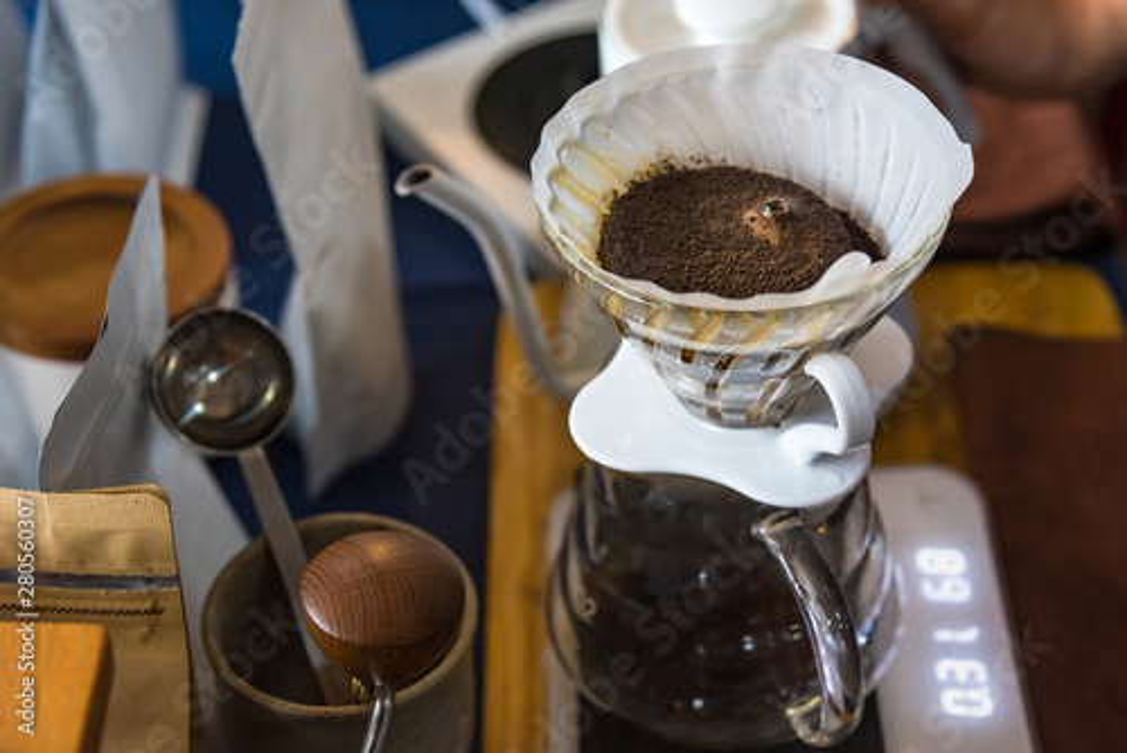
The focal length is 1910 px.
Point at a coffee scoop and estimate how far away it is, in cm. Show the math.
Location: (237, 418)
Opposite edges: (197, 314), (336, 702)
Size in pixels = sqrt((336 - 197)^2 + (702 - 314)^2) = 412 px
True size: about 12.4 cm
Depth = focal length * true size / size in pixels = 1910 * 12.4 / 412 = 57.5 cm
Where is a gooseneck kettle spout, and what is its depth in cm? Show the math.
Location: (497, 264)
Opposite edges: (429, 165), (575, 393)
Size in pixels = sqrt((575 - 429)^2 + (393 - 165)^2) = 271 px
True size: about 8.8 cm
Depth = focal length * true size / size in pixels = 1910 * 8.8 / 271 = 62.0 cm
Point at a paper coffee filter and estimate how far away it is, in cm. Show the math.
Location: (758, 131)
Opposite edges: (542, 145), (970, 163)
Size in pixels = sqrt((970 - 542)^2 + (163 - 145)^2) = 428 px
True size: about 11.4 cm
Depth = focal length * true size / size in pixels = 1910 * 11.4 / 428 = 50.9 cm
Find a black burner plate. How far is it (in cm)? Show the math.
Location: (533, 93)
Opposite edges: (487, 143), (591, 32)
Size in pixels = sqrt((591 - 487)^2 + (143 - 32)^2) = 152 px
True size: about 6.5 cm
Depth = focal length * true size / size in pixels = 1910 * 6.5 / 152 = 81.7 cm
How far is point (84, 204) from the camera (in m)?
0.693
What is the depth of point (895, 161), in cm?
49.6
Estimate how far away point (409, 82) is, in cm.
84.5
